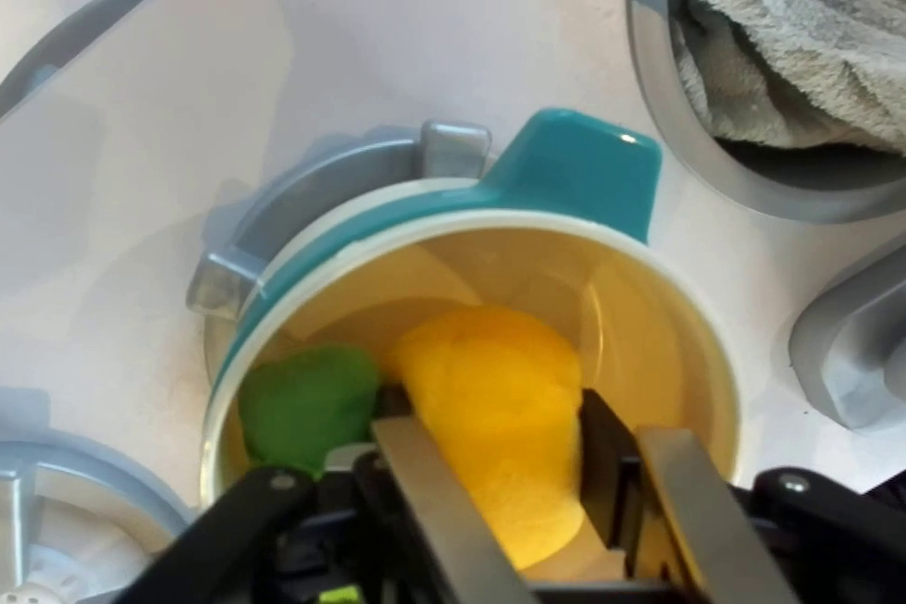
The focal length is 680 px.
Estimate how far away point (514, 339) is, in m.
0.158
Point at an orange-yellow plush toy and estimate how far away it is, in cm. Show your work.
Pixel: (485, 363)
Edges: (450, 311), (582, 519)
Size in the image = √((582 − 450)² + (519 − 311)²) = 246 px
Physical size ≈ 5.8 cm
Depth = focal length × physical size ÷ size in the image = 680 × 5.8 ÷ 246 = 16.0 cm
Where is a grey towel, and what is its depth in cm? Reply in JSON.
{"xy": [810, 72], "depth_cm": 20.6}
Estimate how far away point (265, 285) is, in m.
0.151
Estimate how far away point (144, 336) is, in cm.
21.6
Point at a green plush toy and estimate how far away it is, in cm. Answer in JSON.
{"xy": [308, 394], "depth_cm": 15.9}
